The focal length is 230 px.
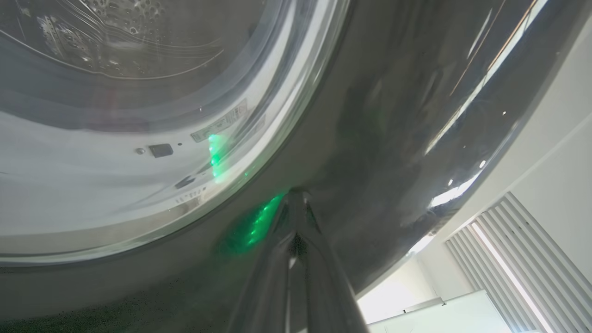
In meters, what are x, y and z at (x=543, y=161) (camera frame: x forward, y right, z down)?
(1.554, 1.776, -0.130)

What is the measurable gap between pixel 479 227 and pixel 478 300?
3.107 ft

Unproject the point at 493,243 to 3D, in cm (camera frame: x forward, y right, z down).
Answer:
(188.1, 167.1, 55.3)

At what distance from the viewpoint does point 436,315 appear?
1247mm

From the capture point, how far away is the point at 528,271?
1.602 m

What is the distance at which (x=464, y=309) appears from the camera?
1.270 metres

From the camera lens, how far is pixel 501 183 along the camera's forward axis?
71.20 inches

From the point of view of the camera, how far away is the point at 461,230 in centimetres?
216.9

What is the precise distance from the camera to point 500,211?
1.862m

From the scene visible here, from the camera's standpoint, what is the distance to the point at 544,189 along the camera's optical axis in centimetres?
154.9

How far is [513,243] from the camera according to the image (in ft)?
5.680

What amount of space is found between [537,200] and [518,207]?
0.152 m

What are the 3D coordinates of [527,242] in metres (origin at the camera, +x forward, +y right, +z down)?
(1.633, 1.737, 0.473)

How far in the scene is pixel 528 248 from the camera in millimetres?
1623
